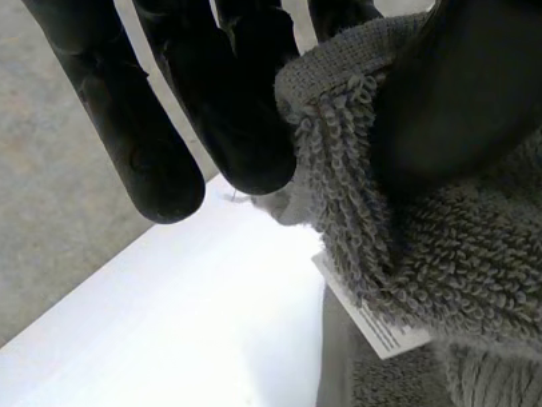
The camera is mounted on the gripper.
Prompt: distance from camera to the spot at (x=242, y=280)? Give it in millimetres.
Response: 436 mm

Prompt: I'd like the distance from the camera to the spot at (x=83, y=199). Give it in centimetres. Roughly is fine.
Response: 61 cm

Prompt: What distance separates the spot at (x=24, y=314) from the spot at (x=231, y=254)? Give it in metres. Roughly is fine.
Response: 0.30 m

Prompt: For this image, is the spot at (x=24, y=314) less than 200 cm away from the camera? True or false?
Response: True

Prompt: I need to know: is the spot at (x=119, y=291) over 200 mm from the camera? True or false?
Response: True

